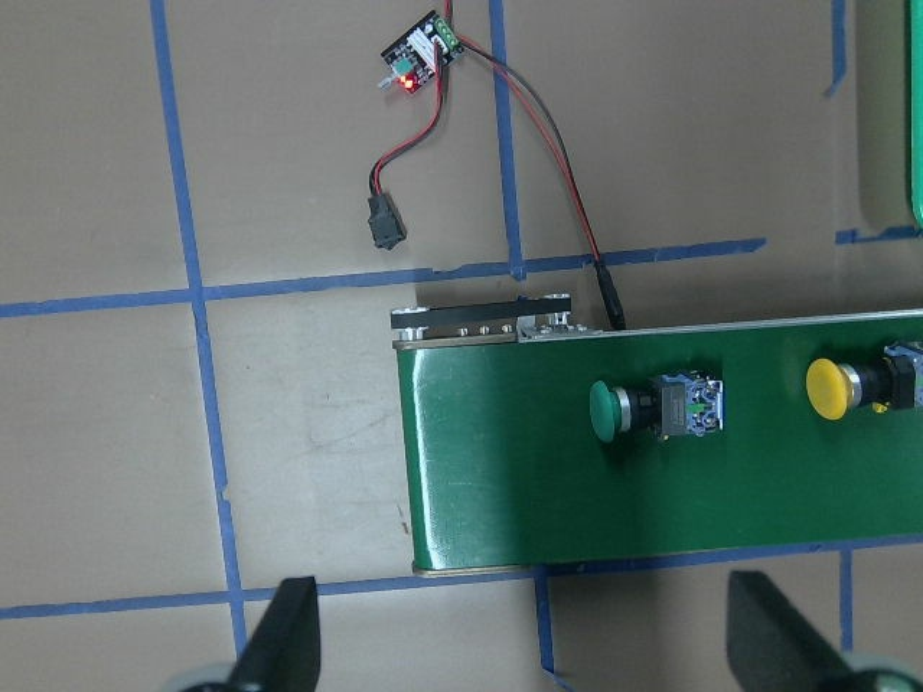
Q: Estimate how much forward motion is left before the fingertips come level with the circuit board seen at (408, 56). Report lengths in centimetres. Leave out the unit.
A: 34.1
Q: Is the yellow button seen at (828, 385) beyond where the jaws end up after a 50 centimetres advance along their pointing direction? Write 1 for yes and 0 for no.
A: 0
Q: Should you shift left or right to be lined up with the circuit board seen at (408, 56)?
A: left
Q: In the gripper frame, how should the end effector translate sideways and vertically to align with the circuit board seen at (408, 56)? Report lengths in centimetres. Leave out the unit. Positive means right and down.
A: [-5.5, -22.7]
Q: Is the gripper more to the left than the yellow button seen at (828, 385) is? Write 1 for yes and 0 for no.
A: 1
